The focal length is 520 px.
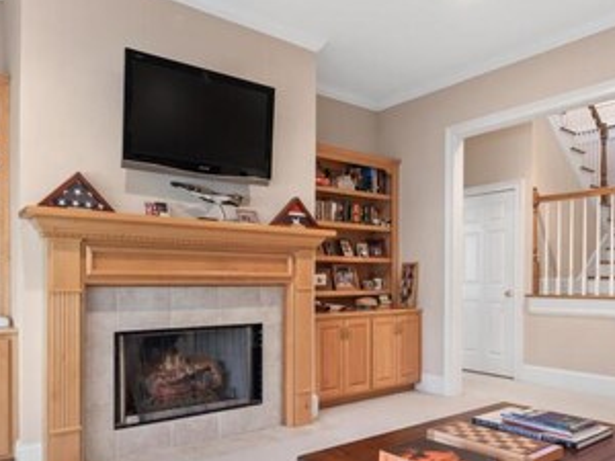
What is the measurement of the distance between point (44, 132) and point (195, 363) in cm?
166

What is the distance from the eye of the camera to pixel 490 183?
6042mm

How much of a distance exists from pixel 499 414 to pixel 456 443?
446 mm

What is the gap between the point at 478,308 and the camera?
5.91 m

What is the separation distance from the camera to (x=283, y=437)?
11.1 feet

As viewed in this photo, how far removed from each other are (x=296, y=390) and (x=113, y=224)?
5.69 ft

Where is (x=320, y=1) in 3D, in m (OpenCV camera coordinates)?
(0.09, -1.51, 3.58)

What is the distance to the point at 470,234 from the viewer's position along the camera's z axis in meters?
6.14

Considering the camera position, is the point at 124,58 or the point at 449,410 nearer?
the point at 124,58

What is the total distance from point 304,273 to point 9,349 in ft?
6.29

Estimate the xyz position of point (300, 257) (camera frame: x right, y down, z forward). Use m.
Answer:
(-0.05, 0.21, 3.79)

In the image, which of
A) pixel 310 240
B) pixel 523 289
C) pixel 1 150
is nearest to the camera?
pixel 1 150

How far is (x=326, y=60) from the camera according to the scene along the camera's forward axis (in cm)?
450

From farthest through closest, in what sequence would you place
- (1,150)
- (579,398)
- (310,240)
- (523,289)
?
(523,289) > (579,398) > (310,240) > (1,150)

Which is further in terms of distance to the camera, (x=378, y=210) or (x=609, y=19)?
(x=378, y=210)

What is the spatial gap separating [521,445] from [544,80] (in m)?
3.14

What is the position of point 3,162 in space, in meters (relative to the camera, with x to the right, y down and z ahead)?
(-1.79, -0.38, 3.08)

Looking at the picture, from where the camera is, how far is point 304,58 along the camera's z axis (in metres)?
4.06

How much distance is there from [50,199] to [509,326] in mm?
4621

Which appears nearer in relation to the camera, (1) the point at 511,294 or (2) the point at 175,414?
(2) the point at 175,414

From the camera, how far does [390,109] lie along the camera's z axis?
533 cm

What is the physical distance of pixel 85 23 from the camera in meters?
3.08

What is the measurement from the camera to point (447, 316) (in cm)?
467
